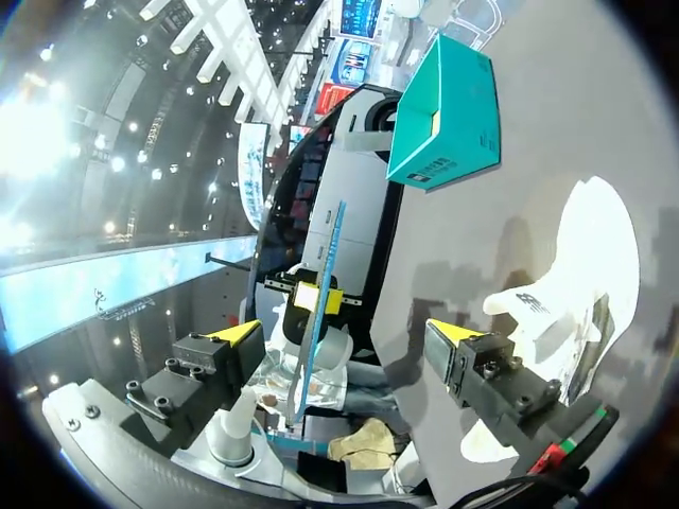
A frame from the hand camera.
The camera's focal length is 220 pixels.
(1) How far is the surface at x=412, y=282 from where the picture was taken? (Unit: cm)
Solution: The surface at x=412, y=282 sits about 65 cm away.
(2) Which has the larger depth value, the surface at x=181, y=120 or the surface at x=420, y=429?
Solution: It would be the surface at x=181, y=120.
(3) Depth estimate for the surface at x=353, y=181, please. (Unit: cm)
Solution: It's about 253 cm away.
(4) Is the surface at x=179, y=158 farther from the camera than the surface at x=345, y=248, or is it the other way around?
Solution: Looks like the surface at x=179, y=158.
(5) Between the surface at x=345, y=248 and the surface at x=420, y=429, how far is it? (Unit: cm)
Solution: I'd say 227 cm.
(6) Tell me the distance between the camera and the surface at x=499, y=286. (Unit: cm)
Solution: I'd estimate 29 cm.
